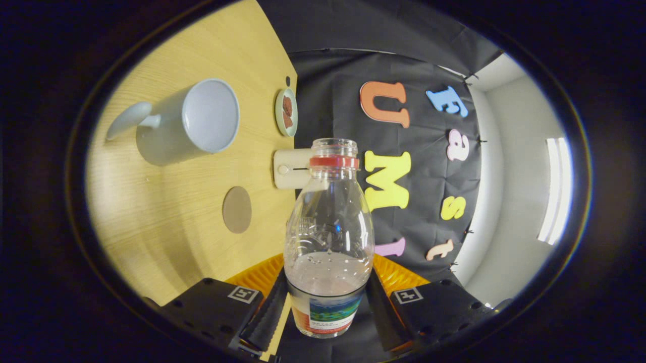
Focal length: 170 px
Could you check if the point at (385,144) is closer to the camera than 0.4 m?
Nope
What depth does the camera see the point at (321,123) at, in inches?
29.3 in
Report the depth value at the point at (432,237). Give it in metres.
0.977 m
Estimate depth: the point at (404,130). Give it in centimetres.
78.9 cm
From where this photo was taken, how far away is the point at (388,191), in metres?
0.860 m
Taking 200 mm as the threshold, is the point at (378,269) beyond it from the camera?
Nope
